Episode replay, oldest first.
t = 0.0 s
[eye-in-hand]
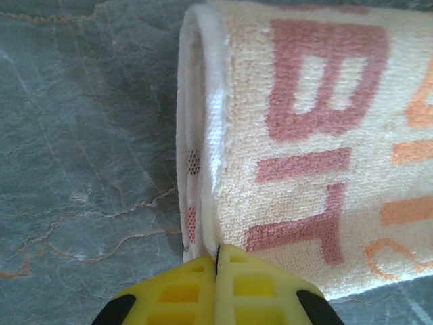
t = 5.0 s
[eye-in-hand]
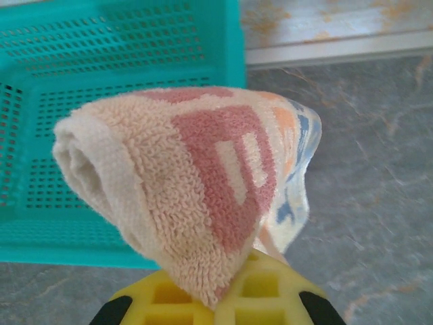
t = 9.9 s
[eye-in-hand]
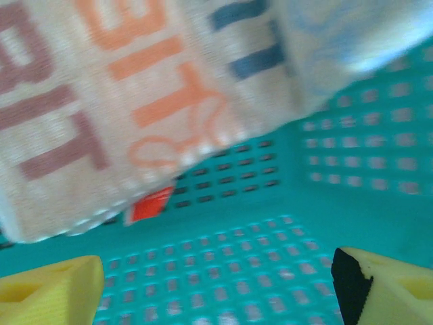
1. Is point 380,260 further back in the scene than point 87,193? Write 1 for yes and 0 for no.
0
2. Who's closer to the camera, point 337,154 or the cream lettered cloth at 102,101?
the cream lettered cloth at 102,101
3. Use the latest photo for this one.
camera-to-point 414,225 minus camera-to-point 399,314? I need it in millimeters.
~57 millimeters
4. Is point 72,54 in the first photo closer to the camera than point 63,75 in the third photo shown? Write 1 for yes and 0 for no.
1
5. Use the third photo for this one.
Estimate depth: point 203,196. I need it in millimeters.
~174 millimeters
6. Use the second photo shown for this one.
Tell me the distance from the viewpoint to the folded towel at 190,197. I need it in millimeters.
~64 millimeters
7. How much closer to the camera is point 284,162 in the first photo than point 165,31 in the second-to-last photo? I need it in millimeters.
200 millimeters
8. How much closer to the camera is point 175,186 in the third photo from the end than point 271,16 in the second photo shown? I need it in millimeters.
181 millimeters
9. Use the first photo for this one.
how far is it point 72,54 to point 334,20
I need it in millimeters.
~92 millimeters
